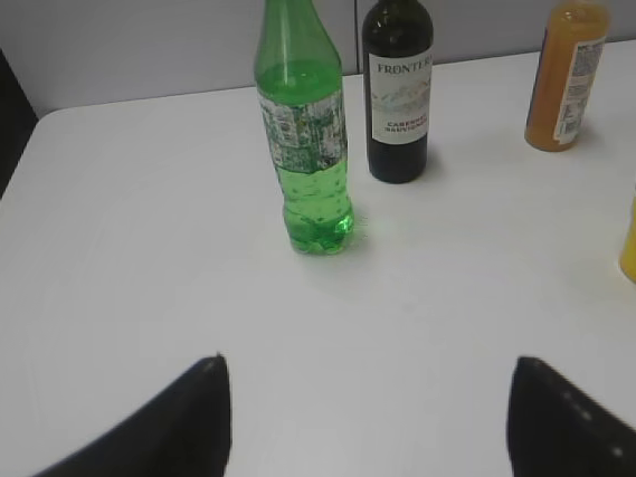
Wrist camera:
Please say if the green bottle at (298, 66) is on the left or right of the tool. Left
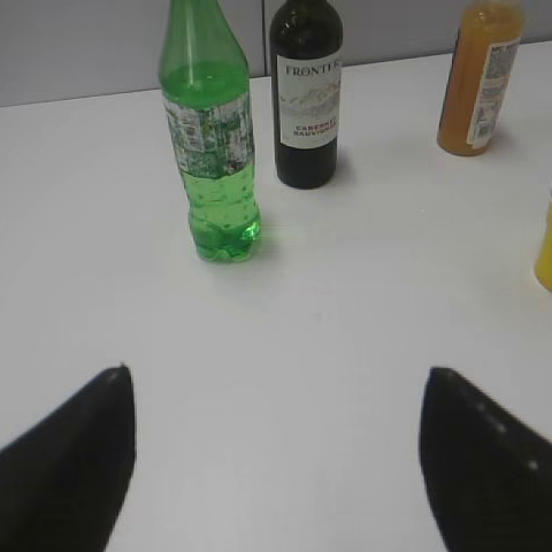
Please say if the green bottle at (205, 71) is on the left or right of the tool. Left
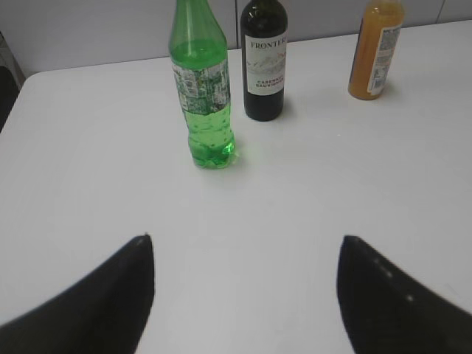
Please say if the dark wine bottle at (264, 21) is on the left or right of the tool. Right
